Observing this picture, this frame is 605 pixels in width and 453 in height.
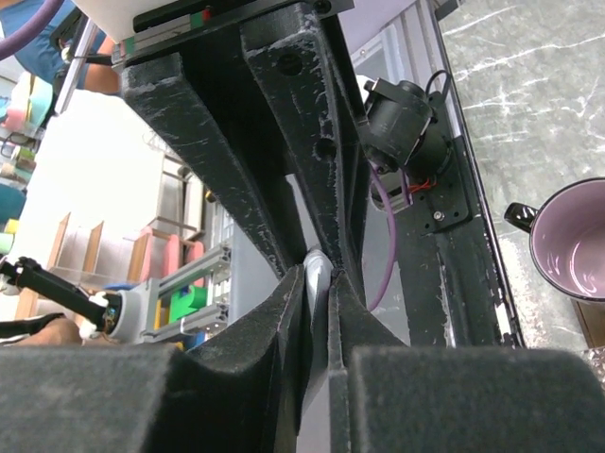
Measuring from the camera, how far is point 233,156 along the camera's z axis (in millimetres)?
146

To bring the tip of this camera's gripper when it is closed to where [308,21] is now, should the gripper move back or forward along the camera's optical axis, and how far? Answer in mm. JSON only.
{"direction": "back", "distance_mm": 33}

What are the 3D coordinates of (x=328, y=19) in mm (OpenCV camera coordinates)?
(9, -74, 144)

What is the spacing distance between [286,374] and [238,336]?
0.49 inches

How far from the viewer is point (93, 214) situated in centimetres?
242.6

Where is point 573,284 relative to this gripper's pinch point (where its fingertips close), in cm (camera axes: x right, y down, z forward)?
(22.2, 3.1, 17.8)

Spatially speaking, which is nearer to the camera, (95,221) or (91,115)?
(95,221)

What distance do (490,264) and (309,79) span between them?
37.6 centimetres

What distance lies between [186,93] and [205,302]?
779mm

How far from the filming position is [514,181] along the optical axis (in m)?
0.439

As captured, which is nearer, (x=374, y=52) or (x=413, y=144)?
(x=413, y=144)

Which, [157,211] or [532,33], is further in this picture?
[157,211]

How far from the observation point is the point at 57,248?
2.164 metres

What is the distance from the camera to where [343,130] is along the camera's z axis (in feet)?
0.529

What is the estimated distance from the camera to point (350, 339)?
3.20 inches

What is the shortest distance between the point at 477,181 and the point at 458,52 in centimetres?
20.6

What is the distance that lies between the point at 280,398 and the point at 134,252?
2.577m

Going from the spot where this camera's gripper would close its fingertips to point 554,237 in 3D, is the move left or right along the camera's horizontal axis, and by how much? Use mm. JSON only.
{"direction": "right", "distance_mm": 197}

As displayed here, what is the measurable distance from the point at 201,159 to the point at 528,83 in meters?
0.457

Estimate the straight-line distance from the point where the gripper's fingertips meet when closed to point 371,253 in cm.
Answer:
42.1

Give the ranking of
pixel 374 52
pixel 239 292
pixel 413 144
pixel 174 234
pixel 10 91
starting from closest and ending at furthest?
1. pixel 413 144
2. pixel 374 52
3. pixel 239 292
4. pixel 174 234
5. pixel 10 91

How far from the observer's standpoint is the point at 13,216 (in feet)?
7.781

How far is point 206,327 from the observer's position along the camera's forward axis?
0.801 metres

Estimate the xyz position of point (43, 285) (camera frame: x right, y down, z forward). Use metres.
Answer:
(-0.553, 0.127, 0.920)

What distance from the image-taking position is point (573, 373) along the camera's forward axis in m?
0.030

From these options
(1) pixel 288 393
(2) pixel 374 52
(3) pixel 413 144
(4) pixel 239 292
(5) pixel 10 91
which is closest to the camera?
(1) pixel 288 393

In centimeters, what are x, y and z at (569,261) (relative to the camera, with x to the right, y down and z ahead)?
(23.1, 3.1, 33.6)
